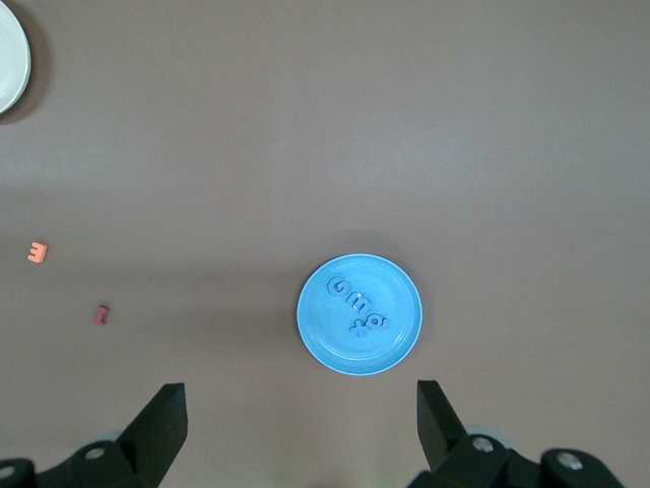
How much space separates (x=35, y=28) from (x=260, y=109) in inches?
14.95

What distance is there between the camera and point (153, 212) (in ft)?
2.099

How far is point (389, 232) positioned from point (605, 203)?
34.2cm

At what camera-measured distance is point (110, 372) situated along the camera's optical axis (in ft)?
2.204

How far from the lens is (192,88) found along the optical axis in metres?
0.618

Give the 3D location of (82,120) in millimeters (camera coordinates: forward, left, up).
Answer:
(629, 395, 202)

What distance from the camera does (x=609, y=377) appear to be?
64.1 centimetres

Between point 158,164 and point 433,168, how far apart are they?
438mm

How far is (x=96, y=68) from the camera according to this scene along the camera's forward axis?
620 mm

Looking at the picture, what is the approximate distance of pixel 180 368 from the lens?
0.667m

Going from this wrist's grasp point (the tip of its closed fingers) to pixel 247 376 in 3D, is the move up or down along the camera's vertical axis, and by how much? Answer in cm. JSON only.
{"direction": "down", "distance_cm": 16.2}

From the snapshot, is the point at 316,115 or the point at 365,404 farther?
the point at 365,404

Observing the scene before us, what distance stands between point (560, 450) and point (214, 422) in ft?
2.222

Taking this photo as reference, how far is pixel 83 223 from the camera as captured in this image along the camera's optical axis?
0.646m

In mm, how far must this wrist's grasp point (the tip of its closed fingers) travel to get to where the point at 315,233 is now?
478

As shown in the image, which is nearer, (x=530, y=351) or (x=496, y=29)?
(x=496, y=29)

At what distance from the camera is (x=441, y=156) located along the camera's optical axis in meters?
0.615

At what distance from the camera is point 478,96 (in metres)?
0.603

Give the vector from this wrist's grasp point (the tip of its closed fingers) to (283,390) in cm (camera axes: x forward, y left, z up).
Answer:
(50.0, 6.3, -18.6)

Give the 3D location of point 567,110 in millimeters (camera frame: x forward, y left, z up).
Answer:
(601, -370, 209)

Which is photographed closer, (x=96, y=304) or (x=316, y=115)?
(x=316, y=115)

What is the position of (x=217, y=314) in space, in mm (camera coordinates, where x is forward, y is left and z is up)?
(654, 182, -115)

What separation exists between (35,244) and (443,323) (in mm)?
686

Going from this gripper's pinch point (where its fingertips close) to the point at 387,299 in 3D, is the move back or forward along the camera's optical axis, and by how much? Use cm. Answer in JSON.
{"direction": "forward", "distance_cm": 47.2}

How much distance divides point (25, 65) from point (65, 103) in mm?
75
